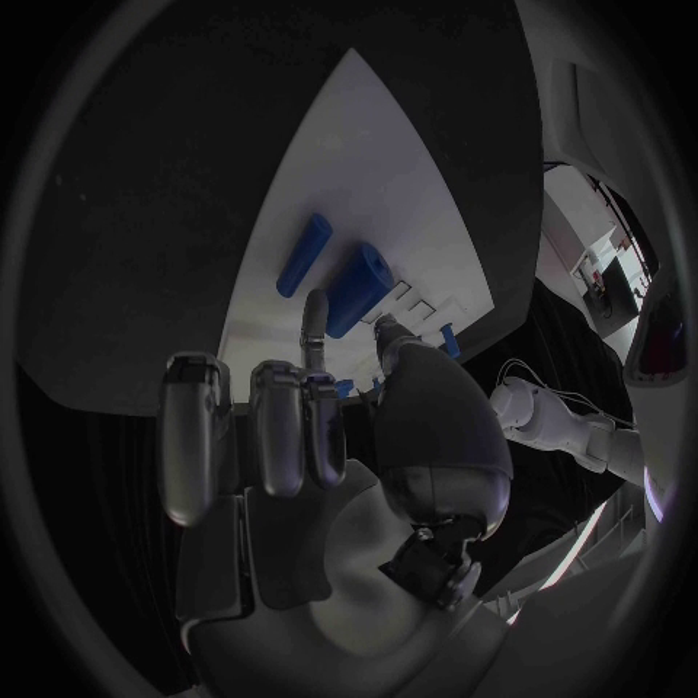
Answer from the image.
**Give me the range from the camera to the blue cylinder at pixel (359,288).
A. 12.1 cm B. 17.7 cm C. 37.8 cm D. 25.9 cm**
A

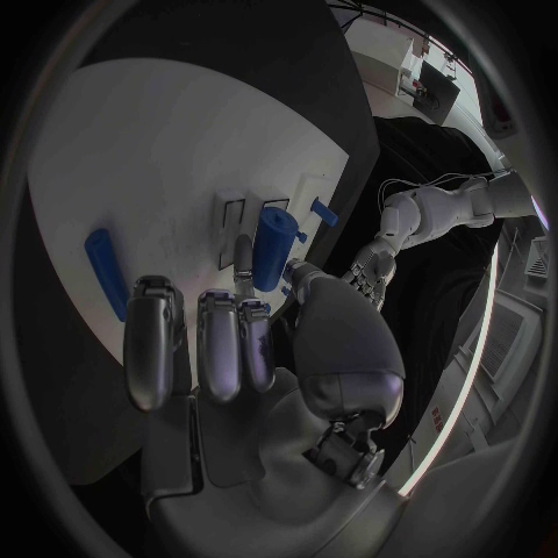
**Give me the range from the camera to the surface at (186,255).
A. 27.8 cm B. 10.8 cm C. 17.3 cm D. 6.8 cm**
B

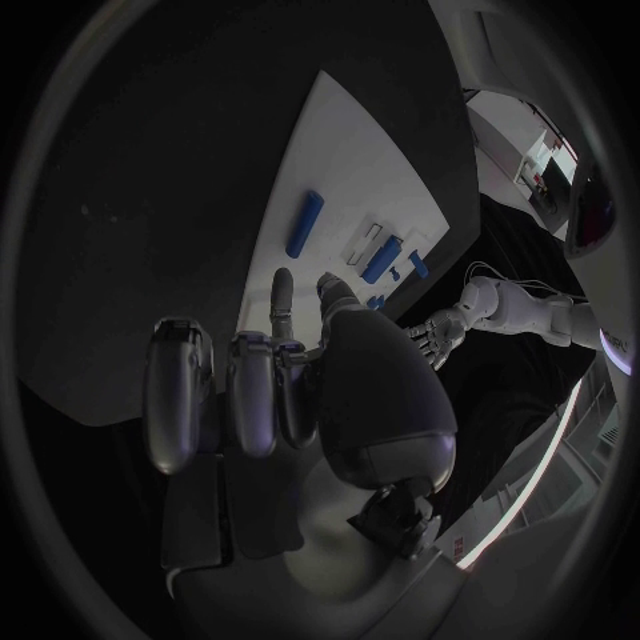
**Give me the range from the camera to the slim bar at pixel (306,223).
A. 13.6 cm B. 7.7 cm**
A

